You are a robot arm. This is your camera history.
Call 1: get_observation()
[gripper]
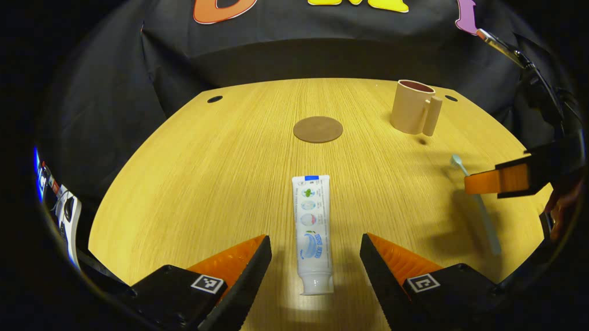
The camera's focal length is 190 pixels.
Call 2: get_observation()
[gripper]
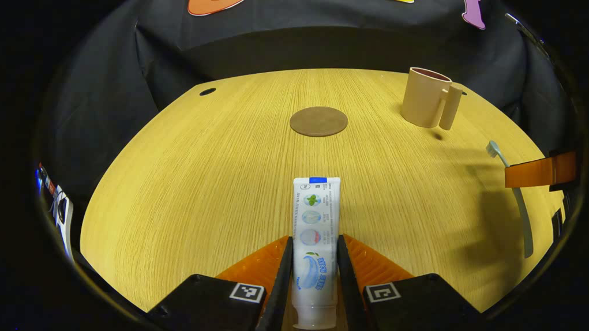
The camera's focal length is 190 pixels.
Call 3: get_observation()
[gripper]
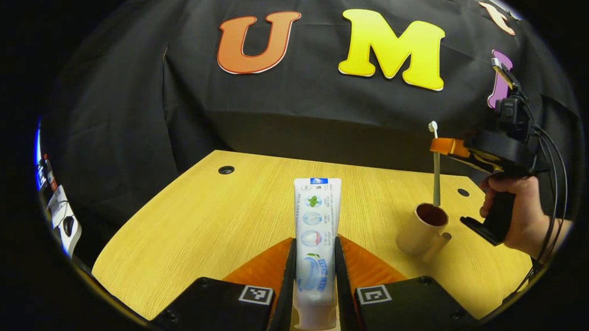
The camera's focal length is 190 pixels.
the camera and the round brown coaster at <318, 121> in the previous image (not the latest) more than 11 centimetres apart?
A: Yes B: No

A

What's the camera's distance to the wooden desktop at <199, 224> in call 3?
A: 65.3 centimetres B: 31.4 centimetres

B

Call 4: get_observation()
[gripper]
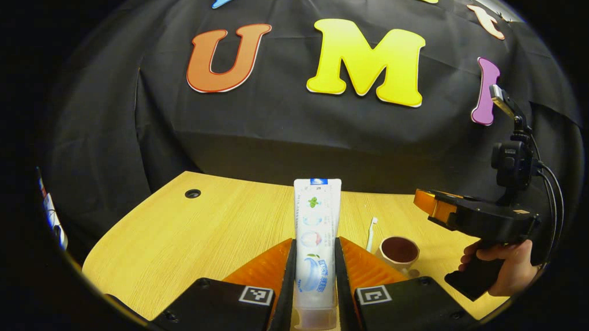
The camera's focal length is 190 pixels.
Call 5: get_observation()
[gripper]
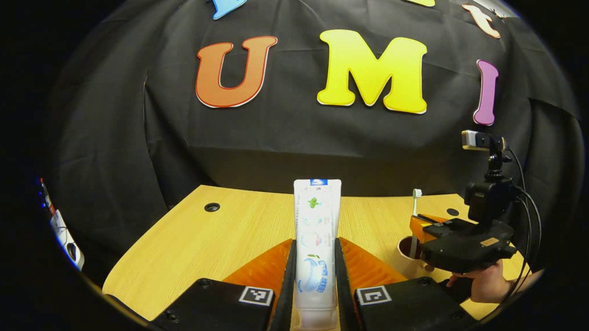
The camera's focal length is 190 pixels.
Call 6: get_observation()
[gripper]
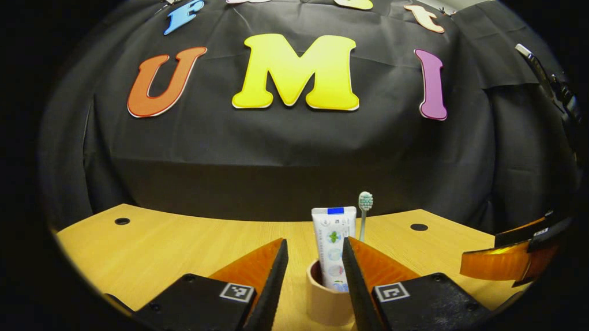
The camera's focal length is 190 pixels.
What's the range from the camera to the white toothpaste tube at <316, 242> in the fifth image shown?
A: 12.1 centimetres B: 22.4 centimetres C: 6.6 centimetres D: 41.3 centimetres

A

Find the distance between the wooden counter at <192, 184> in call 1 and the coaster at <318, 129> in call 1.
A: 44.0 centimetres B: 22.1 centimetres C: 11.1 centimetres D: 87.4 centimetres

B

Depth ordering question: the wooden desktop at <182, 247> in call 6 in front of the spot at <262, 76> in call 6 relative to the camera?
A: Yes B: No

A

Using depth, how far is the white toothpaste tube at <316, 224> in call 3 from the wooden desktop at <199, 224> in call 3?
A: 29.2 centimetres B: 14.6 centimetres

A

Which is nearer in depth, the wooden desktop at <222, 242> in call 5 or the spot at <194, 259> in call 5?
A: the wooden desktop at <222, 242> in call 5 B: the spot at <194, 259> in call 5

B

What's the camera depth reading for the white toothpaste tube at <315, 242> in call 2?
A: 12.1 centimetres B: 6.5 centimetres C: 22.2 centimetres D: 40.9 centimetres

A

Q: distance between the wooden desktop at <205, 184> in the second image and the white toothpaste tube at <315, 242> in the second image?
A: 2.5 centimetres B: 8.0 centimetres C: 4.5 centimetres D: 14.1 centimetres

D

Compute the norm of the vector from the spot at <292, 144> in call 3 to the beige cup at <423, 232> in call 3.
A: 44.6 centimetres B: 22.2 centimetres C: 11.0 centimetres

A

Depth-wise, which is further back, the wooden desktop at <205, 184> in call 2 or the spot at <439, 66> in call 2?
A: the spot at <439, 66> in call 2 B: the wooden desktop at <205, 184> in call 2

A

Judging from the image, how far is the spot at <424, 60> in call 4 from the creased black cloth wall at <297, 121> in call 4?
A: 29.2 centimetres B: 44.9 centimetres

B

